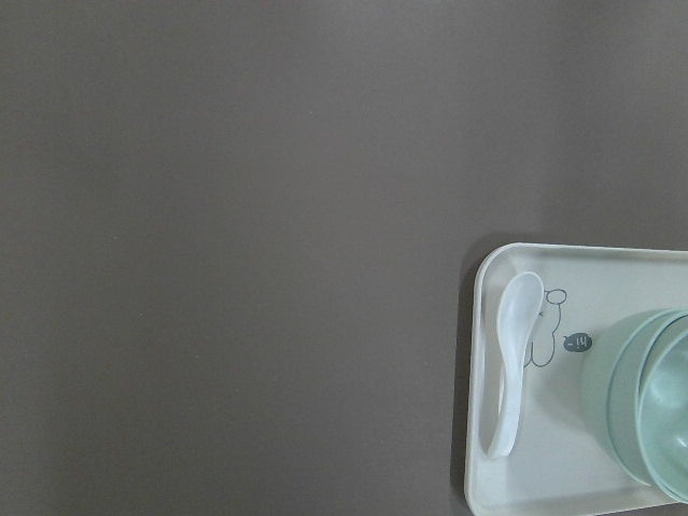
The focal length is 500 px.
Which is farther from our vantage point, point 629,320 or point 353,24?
point 629,320

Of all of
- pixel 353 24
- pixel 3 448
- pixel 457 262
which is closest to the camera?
pixel 3 448

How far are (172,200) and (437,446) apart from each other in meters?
0.260

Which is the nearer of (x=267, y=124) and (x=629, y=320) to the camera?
(x=267, y=124)

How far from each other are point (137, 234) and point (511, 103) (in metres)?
0.286

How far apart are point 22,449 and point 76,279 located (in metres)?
0.107

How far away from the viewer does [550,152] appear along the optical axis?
39.6 centimetres

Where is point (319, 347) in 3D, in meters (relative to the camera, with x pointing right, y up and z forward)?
(-0.017, -0.062, 0.349)

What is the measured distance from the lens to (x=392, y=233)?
36.1cm

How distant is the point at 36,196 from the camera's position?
29.7 cm

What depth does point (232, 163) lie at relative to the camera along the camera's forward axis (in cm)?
32.8

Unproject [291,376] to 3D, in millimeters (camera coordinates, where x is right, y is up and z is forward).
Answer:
(-36, -82, 344)

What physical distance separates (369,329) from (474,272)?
3.64 inches

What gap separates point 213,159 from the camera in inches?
12.76

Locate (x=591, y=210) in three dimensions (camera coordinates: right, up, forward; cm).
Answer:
(20.2, 3.9, 40.9)

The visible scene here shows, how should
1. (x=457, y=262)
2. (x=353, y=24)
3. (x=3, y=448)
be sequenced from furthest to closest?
(x=457, y=262), (x=353, y=24), (x=3, y=448)

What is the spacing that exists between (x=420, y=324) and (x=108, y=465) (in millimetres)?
227

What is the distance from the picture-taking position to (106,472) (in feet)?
1.023

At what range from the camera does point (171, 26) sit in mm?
314

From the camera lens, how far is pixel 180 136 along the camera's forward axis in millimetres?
318

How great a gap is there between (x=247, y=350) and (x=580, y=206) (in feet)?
0.937

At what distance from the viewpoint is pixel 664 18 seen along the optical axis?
422mm

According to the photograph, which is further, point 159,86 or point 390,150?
point 390,150
